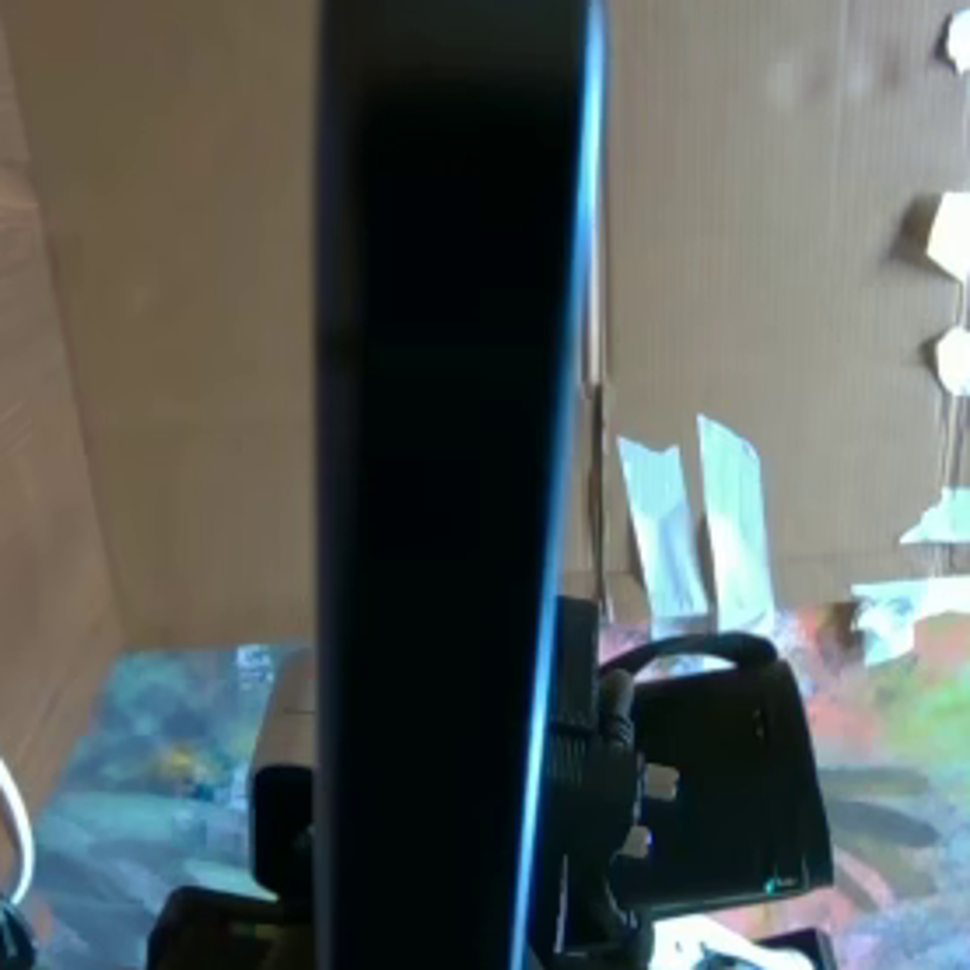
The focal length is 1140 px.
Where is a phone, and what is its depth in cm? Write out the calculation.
Pixel: (456, 477)
Opposite edges: (321, 578), (556, 582)
Span in the image = √((556 − 321)² + (582 − 578)²) = 235 px
Real span ≈ 1.0 cm
Depth = focal length × real span / span in the image = 1140 × 1.0 / 235 = 4.9 cm
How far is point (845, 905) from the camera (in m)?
1.162
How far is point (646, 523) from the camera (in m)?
0.993
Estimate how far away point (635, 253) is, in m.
0.905
